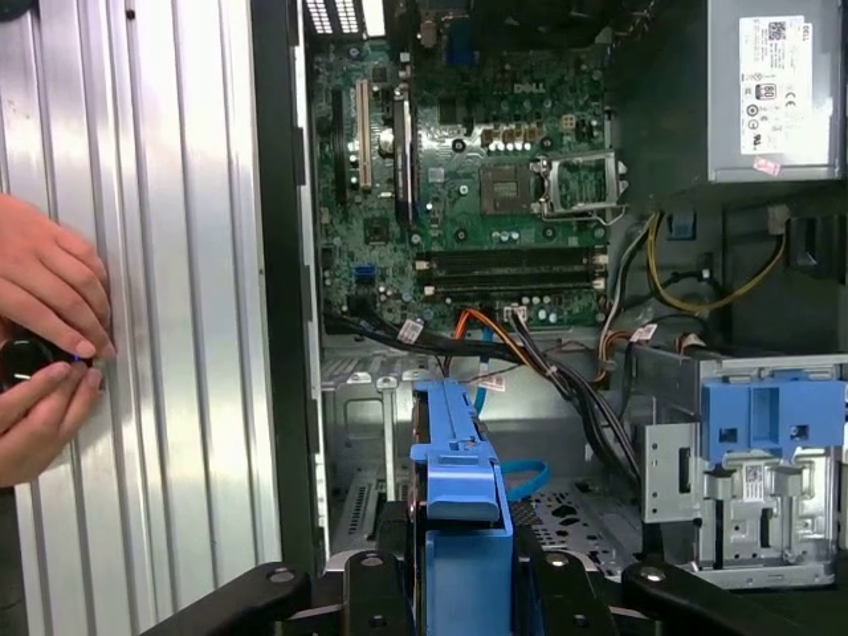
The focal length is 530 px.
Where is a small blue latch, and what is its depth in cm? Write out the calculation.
Location: (782, 414)
Endpoints: (771, 379), (776, 456)
Apparent span = √((776 - 771)² + (456 - 379)²) = 77 px
True span ≈ 4.7 cm
Distance from the camera = focal length × true span / apparent span = 530 × 4.7 / 77 = 32.4 cm
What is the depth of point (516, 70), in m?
0.44
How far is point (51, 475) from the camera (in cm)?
47.2
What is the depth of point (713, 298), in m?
0.46
